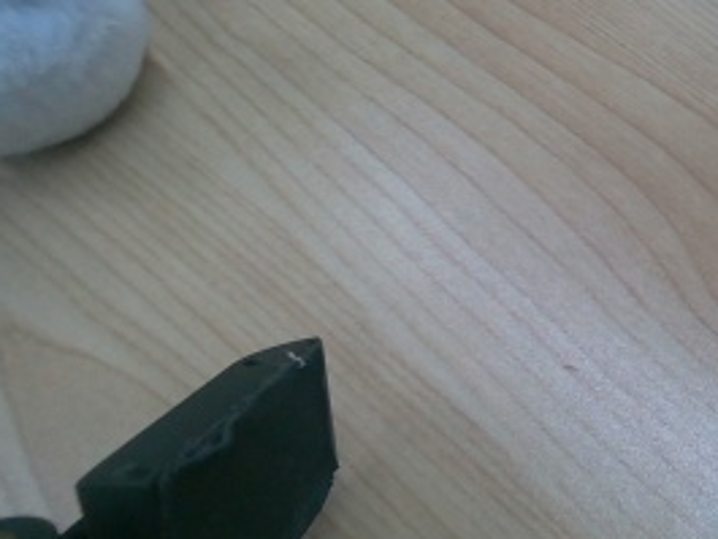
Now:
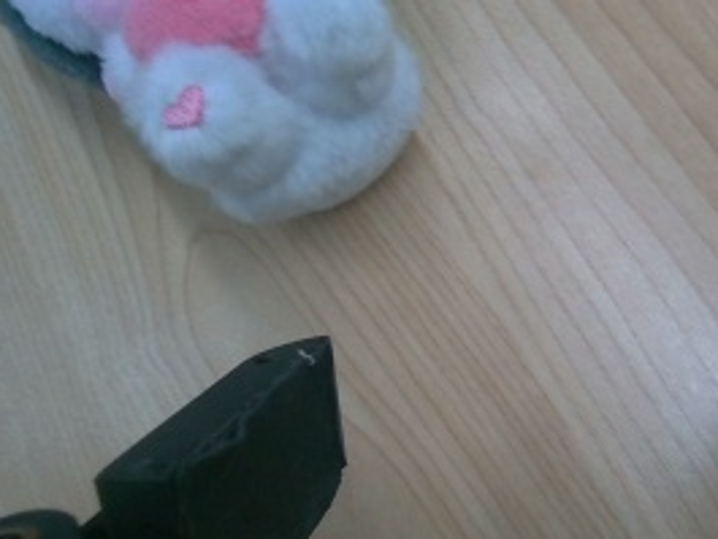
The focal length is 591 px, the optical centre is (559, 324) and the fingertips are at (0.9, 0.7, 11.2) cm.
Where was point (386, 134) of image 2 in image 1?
[86, 24]
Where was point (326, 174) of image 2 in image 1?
[5, 62]
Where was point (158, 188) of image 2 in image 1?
out of view
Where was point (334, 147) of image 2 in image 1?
[10, 29]
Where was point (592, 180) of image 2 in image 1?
[363, 75]
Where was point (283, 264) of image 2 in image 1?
[10, 218]
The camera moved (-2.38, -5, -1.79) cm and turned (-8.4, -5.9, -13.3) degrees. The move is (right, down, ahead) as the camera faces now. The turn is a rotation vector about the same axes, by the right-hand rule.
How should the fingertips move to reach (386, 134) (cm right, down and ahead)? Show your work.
Same point in image 1: (86, 24)
Lens distortion: small
Corrected for the turn = (86, 24) rotated by (8.4, 5.9, 13.3) degrees = (228, -169)
Disparity in y = -169 - 134 = -303 px
Pixels from centre = -169 - 324 = -493 px
Depth = (focal length × move down - pixels from centre × move ahead) / disparity = (591 × (-5) - (-493) × (-1.79)) / (-303) = (-2955 - 882.47) / (-303) = -3837.47 / (-303) = 12.7 cm
Right of the camera = (x - centre x) × depth / focal length = (386 - 559) × 12.7 / 591 = -3.7 cm
Down from the camera = (y - centre y) × depth / focal length = (134 - 324) × 12.7 / 591 = -4.1 cm
Offset = (right, down, depth) - fingertips = (-3.7, -4.1, 12.7) - (0.9, 0.7, 11.2) = (-4.6, -4.8, 1.5) cm
Between the fingers? no
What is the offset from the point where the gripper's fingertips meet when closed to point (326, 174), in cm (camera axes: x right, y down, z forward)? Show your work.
Same point in image 1: (5, 62)
Lens distortion: small
Corrected for the turn = (5, 62) rotated by (8.4, 5.9, 13.3) degrees = (148, -140)
Disparity in y = -140 - 174 = -314 px
Pixels from centre = -140 - 324 = -464 px
Depth = (focal length × move down - pixels from centre × move ahead) / disparity = (591 × (-5) - (-464) × (-1.79)) / (-314) = (-2955 - 830.56) / (-314) = -3785.56 / (-314) = 12.1 cm
Right of the camera = (x - centre x) × depth / focal length = (326 - 559) × 12.1 / 591 = -4.8 cm
Down from the camera = (y - centre y) × depth / focal length = (174 - 324) × 12.1 / 591 = -3.1 cm
Offset = (right, down, depth) - fingertips = (-4.8, -3.1, 12.1) - (0.9, 0.7, 11.2) = (-5.7, -3.8, 0.9) cm
Between the fingers? no
